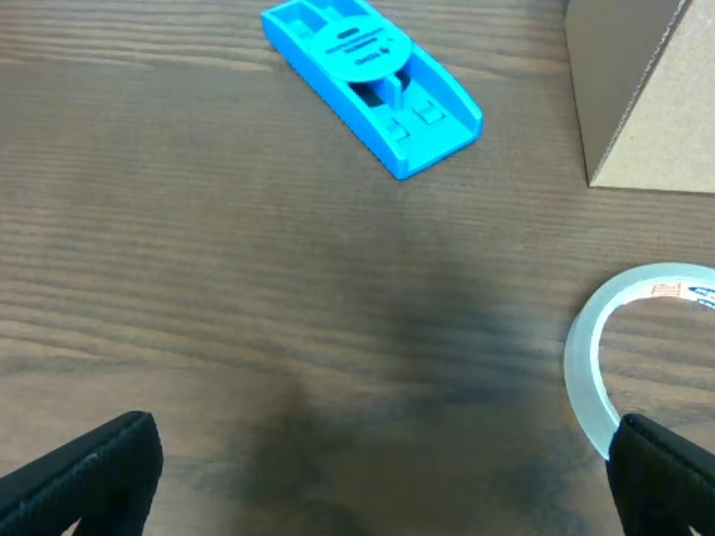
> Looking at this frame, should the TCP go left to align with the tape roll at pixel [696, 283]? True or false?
false
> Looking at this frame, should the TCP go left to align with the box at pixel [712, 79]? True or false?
false
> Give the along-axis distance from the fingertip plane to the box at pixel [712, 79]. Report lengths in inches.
4.5 inches
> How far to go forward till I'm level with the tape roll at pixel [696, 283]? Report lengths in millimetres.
102 millimetres
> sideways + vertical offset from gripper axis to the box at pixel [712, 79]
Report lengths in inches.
4.7 inches right, then 2.3 inches up
